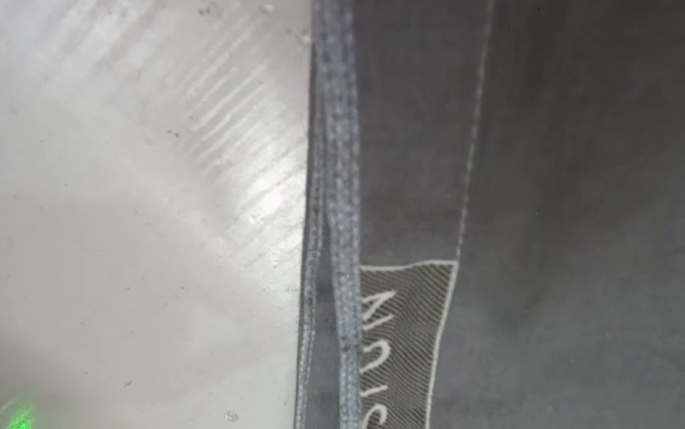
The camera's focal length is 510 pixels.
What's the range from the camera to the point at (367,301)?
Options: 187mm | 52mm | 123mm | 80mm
123mm

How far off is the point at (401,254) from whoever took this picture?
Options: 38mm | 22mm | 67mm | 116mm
116mm

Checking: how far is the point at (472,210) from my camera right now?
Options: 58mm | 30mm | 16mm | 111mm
111mm

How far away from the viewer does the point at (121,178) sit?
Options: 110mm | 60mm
110mm

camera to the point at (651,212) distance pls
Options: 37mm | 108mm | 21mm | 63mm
108mm

